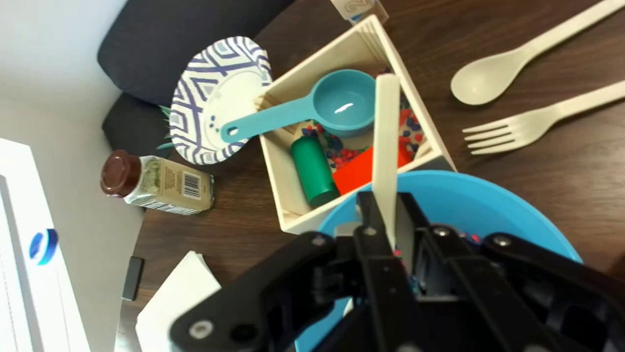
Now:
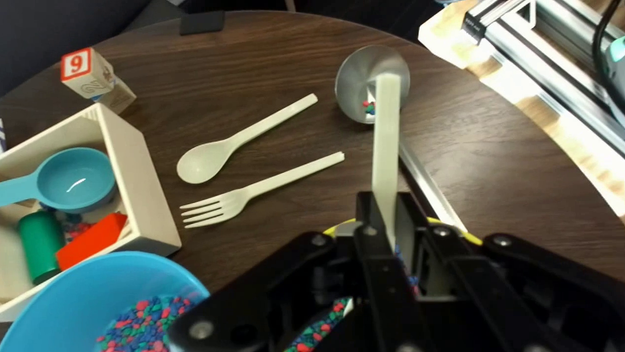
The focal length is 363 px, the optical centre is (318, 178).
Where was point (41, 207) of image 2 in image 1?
[303, 134]
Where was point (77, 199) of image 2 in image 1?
[348, 122]
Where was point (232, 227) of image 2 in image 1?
[524, 157]
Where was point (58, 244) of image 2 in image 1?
[327, 169]
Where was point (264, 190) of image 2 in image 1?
[579, 109]
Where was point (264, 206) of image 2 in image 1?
[576, 130]
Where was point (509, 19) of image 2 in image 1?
out of view
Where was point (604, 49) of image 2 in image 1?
out of view
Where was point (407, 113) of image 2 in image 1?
out of view
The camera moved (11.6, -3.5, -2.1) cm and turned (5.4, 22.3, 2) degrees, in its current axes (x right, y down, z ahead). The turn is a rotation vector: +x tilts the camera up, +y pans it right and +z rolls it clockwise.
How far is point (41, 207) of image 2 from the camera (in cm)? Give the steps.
In image 1: (303, 134)
Lens distortion: small
Without the rotation = (303, 134) rotated by (-5.4, -22.3, -2) degrees = (151, 169)
Shift in x = 151 - 41 = 110 px
Pixels from centre = 151 - 318 = -167 px
Depth = (focal length * move right - pixels from centre * move ahead) / shift = (363 * 11.6 - (-167) * (-2.1)) / 110 = (4210.8 - 350.7) / 110 = 3860.1 / 110 = 35.1 cm
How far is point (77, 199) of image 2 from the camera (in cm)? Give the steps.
In image 1: (348, 122)
Lens distortion: small
Without the rotation = (348, 122) rotated by (-5.4, -22.3, -2) degrees = (202, 157)
Shift in x = 202 - 77 = 125 px
Pixels from centre = 202 - 318 = -116 px
Depth = (focal length * move right - pixels from centre * move ahead) / shift = (363 * 11.6 - (-116) * (-2.1)) / 125 = (4210.8 - 243.6) / 125 = 3967.2 / 125 = 31.7 cm
